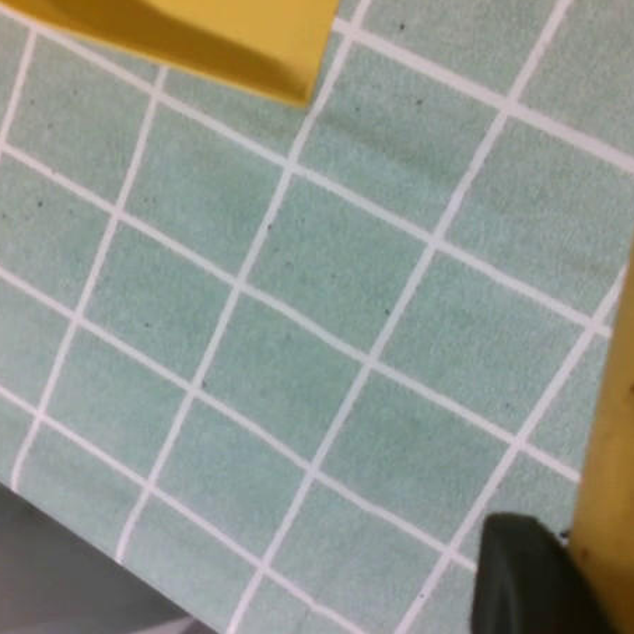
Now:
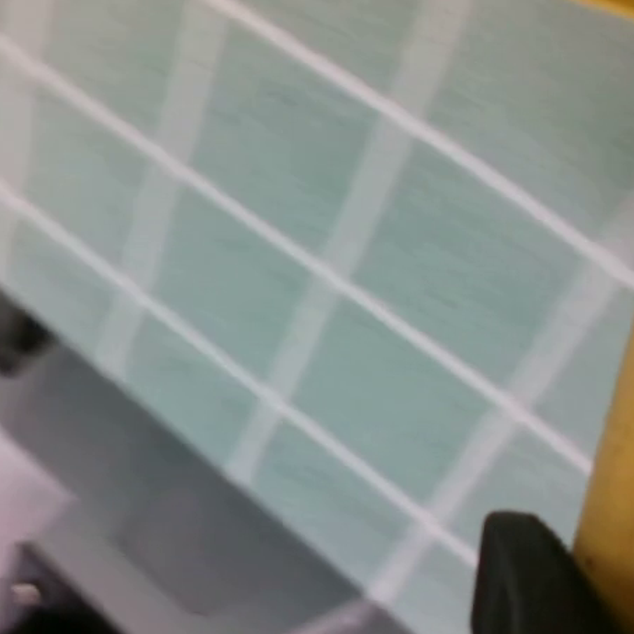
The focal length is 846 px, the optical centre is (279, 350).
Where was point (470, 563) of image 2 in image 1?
[180, 511]
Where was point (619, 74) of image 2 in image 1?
[211, 169]
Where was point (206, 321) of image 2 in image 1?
out of view
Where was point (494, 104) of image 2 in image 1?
[149, 191]
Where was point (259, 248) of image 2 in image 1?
[16, 300]
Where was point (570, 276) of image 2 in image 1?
[208, 293]
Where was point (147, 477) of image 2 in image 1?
out of view
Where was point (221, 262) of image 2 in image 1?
out of view
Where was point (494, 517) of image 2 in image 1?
on the gripper
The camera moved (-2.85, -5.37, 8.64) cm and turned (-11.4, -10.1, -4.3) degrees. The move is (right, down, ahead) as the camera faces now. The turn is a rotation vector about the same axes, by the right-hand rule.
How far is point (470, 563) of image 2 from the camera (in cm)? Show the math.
Match in image 1: (180, 511)
Lens distortion: small
Corrected for the turn = (180, 511) rotated by (11.4, 10.1, 4.3) degrees = (325, 338)
Parallax in y = 338 - 563 = -225 px
Pixels from centre = 338 - 350 = -12 px
Depth = (focal length · move down - pixels from centre · move ahead) / parallax = (846 · (-5.37) - (-12) · 8.64) / (-225) = (-4543.02 - (-103.68)) / (-225) = -4439.34 / (-225) = 19.7 cm
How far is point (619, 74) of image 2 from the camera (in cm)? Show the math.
Match in image 1: (211, 169)
Lens distortion: small
Corrected for the turn = (211, 169) rotated by (11.4, 10.1, 4.3) degrees = (383, -18)
Parallax in x = 383 - 619 = -236 px
Pixels from centre = 383 - 279 = 104 px
Depth = (focal length · move right - pixels from centre · move ahead) / parallax = (846 · (-2.85) - 104 · 8.64) / (-236) = (-2411.1 - 898.56) / (-236) = -3309.66 / (-236) = 14.0 cm
